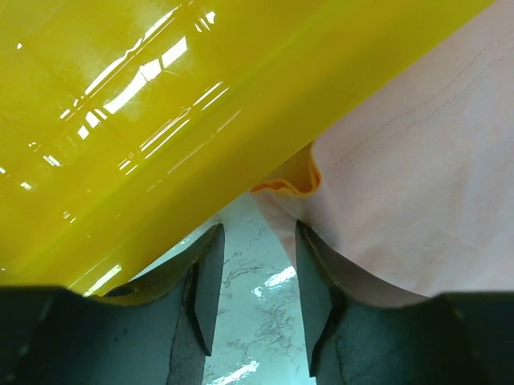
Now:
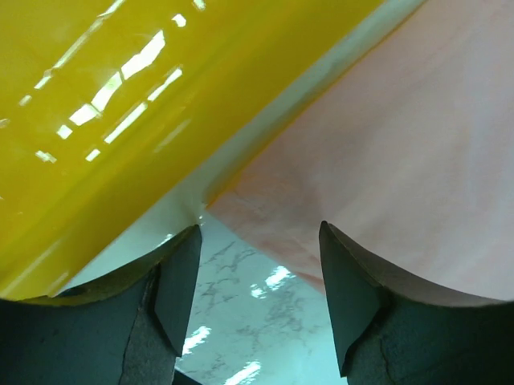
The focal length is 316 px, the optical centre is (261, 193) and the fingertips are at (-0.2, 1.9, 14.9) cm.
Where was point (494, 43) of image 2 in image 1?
[496, 87]
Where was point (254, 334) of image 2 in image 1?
[244, 348]
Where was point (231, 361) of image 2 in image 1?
[220, 371]
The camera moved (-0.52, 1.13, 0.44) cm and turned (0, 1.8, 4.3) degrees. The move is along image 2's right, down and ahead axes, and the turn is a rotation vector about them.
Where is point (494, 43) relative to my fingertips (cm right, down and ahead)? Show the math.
Match in image 1: (496, 87)
Lens distortion: small
With the camera's turn undone = (496, 87) rotated by (0, -1.8, -4.3) degrees = (473, 73)
Parallax in y = 73 - 43 = 30 px
Pixels from centre = 73 - 193 = -120 px
Depth = (focal length * move down - pixels from centre * move ahead) / parallax = (316 * 1.13 - (-120) * 0.44) / 30 = (357.08 - (-52.8)) / 30 = 409.88 / 30 = 13.7 cm
Right of the camera = (x - centre x) * depth / focal length = (494 - 261) * 13.7 / 316 = 10.1 cm
Down from the camera = (y - centre y) * depth / focal length = (43 - 193) * 13.7 / 316 = -6.5 cm
Offset = (right, down, depth) - fingertips = (10.1, -6.5, 13.7) - (-0.2, 1.9, 14.9) = (10.3, -8.4, -1.2) cm
Would the fingertips close on that exact spot? no
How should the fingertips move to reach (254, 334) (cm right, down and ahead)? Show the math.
Match in image 1: (244, 348)
Lens distortion: small
With the camera's turn undone = (244, 348) rotated by (0, -1.8, -4.3) degrees = (246, 349)
Parallax in y = 349 - 334 = 15 px
Pixels from centre = 349 - 193 = 156 px
Depth = (focal length * move down - pixels from centre * move ahead) / parallax = (316 * 1.13 - 156 * 0.44) / 15 = (357.08 - 68.64) / 15 = 288.44 / 15 = 19.2 cm
Right of the camera = (x - centre x) * depth / focal length = (254 - 261) * 19.2 / 316 = -0.4 cm
Down from the camera = (y - centre y) * depth / focal length = (334 - 193) * 19.2 / 316 = 8.6 cm
Offset = (right, down, depth) - fingertips = (-0.4, 8.6, 19.2) - (-0.2, 1.9, 14.9) = (-0.2, 6.7, 4.3) cm
Would the fingertips close on that exact spot? no
